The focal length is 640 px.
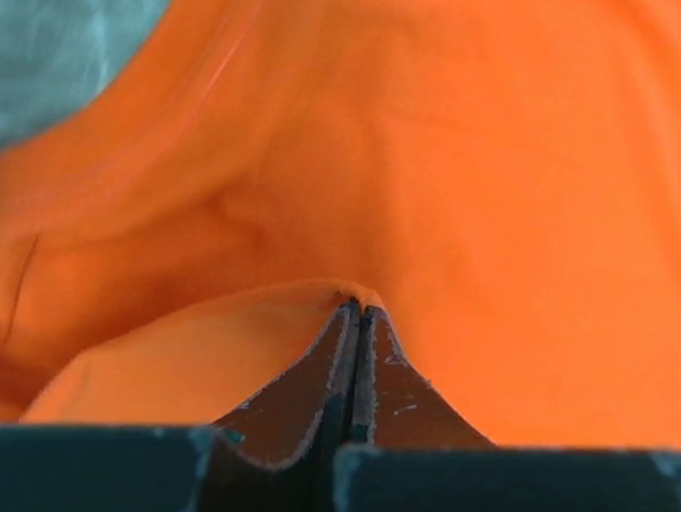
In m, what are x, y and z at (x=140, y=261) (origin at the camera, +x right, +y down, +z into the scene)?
(-0.073, 0.002, 0.243)

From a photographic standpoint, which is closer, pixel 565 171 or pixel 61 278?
pixel 61 278

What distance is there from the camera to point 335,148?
25.8 centimetres

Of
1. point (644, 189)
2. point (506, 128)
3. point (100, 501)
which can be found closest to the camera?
point (100, 501)

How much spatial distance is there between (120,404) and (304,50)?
146 millimetres

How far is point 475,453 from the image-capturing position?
3.3 centimetres

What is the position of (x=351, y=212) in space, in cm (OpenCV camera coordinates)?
(0.5, -1.8, 27.0)

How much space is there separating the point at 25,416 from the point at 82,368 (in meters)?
0.026

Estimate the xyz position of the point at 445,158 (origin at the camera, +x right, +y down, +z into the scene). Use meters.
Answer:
(0.047, -0.043, 0.281)

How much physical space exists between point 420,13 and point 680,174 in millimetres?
189

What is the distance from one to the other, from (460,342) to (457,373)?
0.018 meters

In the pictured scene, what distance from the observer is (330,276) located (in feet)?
0.907

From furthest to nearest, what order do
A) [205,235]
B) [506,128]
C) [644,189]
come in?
1. [644,189]
2. [506,128]
3. [205,235]

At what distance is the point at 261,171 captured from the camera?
0.814ft

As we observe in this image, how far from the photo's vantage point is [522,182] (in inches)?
11.92

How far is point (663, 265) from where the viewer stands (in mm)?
364

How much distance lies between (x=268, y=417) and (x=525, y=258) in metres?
0.258

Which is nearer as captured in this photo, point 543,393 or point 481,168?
point 481,168

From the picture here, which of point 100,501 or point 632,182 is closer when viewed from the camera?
point 100,501

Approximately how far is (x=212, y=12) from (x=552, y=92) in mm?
159

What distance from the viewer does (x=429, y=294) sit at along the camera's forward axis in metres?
0.302

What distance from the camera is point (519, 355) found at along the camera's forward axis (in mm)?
341

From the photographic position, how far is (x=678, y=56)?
0.311m
